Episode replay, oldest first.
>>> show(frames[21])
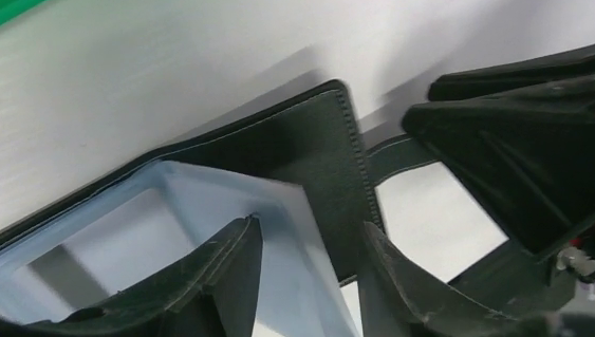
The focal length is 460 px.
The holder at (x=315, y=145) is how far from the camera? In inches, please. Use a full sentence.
The camera's distance to the holder at (x=315, y=145) comes out to 7.4 inches.
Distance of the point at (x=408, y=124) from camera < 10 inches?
Yes.
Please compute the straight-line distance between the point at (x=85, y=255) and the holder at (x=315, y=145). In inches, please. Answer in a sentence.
The point at (x=85, y=255) and the holder at (x=315, y=145) sit about 3.9 inches from each other.
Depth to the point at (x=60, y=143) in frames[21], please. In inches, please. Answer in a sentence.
The camera's distance to the point at (x=60, y=143) in frames[21] comes out to 6.2 inches.
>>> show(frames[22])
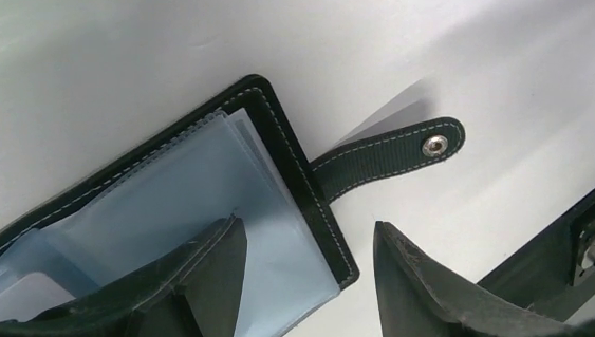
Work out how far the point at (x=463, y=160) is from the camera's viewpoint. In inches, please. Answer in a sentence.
Seen from the camera, the point at (x=463, y=160) lies at a depth of 8.2 inches.
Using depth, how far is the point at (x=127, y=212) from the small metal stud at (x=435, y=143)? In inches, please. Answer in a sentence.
The estimated distance from the small metal stud at (x=435, y=143) to the point at (x=127, y=212) is 4.6 inches.
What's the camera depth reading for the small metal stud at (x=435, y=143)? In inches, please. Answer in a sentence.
The small metal stud at (x=435, y=143) lies at roughly 7.2 inches from the camera.
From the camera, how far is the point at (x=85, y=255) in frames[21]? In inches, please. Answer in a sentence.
The camera depth at the point at (x=85, y=255) in frames[21] is 6.9 inches.
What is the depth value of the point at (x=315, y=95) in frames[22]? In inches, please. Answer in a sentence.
In camera coordinates, the point at (x=315, y=95) in frames[22] has a depth of 6.0 inches.
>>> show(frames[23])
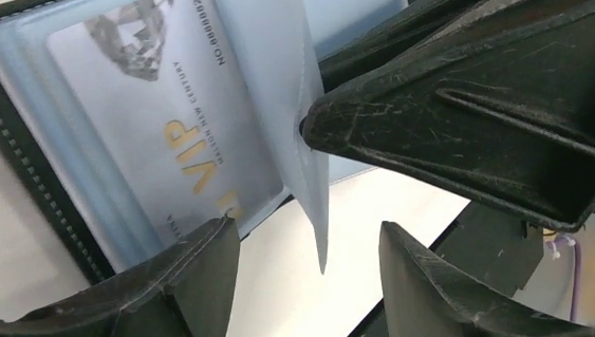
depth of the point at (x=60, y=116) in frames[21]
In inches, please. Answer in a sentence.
The range from the camera to the point at (x=60, y=116) in frames[21] is 6.1 inches.
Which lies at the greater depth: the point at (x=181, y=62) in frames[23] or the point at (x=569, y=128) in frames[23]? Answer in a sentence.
Given the point at (x=181, y=62) in frames[23] and the point at (x=569, y=128) in frames[23], the farther one from the lens is the point at (x=181, y=62) in frames[23].
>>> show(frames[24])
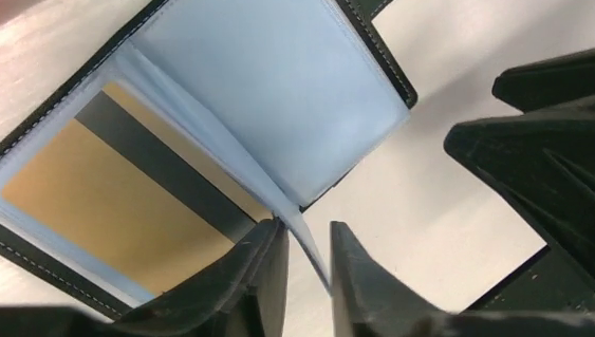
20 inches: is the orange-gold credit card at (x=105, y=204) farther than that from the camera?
No.
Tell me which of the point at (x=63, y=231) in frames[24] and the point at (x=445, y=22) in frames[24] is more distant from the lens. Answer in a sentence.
Of the point at (x=63, y=231) in frames[24] and the point at (x=445, y=22) in frames[24], the more remote from the camera is the point at (x=445, y=22) in frames[24].
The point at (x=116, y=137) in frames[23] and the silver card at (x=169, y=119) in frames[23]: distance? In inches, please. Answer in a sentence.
The point at (x=116, y=137) in frames[23] and the silver card at (x=169, y=119) in frames[23] sit about 0.7 inches from each other.
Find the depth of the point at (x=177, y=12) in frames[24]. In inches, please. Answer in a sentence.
In camera coordinates, the point at (x=177, y=12) in frames[24] has a depth of 6.1 inches.
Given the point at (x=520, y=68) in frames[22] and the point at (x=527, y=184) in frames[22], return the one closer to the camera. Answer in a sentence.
Between the point at (x=520, y=68) in frames[22] and the point at (x=527, y=184) in frames[22], the one closer to the camera is the point at (x=520, y=68) in frames[22].
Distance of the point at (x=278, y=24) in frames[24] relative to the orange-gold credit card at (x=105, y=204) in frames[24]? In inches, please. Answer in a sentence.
Between the orange-gold credit card at (x=105, y=204) in frames[24] and the point at (x=278, y=24) in frames[24], the distance is 3.5 inches.
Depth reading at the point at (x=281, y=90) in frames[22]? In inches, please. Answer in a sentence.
From the lens, the point at (x=281, y=90) in frames[22] is about 5.7 inches away.
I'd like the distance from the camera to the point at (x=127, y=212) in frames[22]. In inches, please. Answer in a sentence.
As far as I can tell, the point at (x=127, y=212) in frames[22] is 5.4 inches from the camera.
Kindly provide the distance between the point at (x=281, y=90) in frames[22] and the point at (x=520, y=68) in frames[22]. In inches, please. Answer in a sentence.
From the point at (x=281, y=90) in frames[22] to the point at (x=520, y=68) in frames[22] it is 4.7 inches.
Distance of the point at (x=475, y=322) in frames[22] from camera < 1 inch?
No.
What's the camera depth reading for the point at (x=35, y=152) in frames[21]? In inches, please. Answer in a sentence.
Along the camera's viewing axis, the point at (x=35, y=152) in frames[21] is 6.1 inches out.
